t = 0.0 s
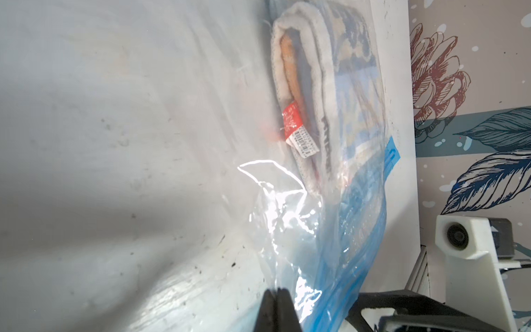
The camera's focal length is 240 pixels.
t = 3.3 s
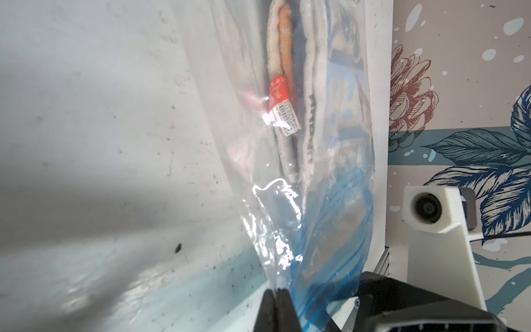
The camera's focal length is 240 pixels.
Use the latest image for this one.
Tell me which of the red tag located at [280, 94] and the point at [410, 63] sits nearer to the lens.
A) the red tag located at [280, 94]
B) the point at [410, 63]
A)
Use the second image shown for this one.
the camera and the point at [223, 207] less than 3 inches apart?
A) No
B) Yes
A)
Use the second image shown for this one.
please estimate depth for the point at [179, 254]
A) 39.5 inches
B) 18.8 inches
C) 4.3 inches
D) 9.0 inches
C)
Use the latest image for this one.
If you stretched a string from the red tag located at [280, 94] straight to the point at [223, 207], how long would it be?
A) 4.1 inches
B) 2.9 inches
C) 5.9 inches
B)
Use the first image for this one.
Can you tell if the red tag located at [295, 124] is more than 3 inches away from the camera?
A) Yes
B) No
A)
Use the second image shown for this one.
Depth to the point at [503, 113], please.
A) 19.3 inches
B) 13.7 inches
A)
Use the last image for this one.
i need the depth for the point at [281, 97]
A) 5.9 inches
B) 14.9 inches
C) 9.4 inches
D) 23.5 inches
A)
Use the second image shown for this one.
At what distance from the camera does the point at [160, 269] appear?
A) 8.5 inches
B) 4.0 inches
B)
